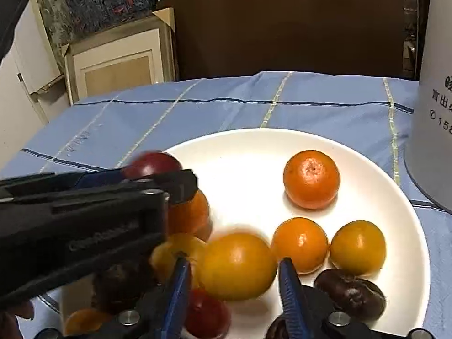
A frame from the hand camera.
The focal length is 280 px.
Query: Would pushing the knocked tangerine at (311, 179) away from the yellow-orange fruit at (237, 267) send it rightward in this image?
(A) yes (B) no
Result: A
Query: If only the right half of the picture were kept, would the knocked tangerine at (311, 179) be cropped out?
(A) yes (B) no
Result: B
